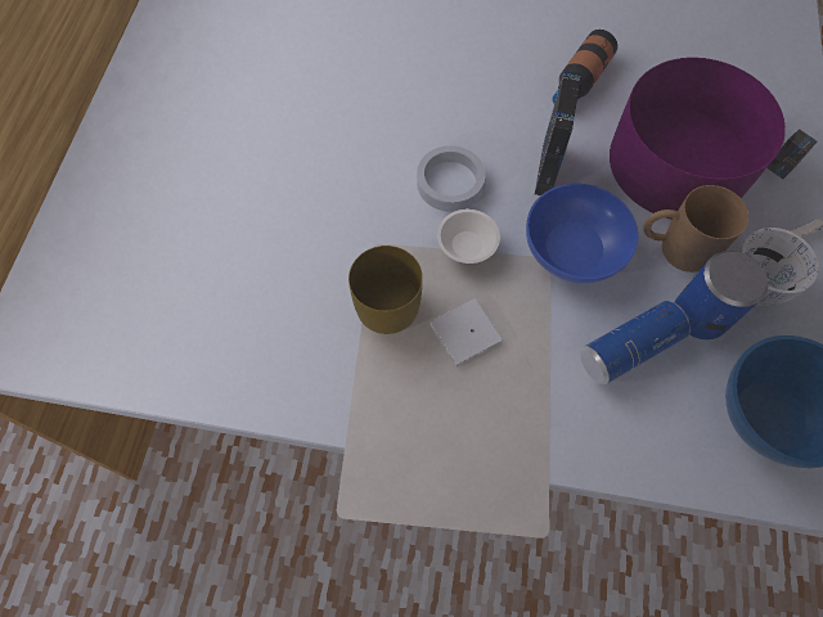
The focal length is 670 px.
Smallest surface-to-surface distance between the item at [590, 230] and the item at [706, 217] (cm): 1 cm
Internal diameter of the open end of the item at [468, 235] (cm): 7 cm
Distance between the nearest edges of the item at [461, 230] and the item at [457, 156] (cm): 2 cm
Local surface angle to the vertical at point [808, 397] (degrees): 36 degrees
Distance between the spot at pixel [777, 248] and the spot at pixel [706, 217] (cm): 10 cm
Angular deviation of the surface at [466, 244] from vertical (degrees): 90 degrees
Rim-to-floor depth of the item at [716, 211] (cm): 9 cm
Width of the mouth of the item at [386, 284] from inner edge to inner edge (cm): 9 cm
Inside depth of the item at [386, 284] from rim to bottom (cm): 7 cm
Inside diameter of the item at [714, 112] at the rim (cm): 20 cm
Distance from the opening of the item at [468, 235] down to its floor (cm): 2 cm
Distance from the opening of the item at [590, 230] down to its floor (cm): 4 cm
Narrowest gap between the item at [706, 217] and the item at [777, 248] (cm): 1 cm
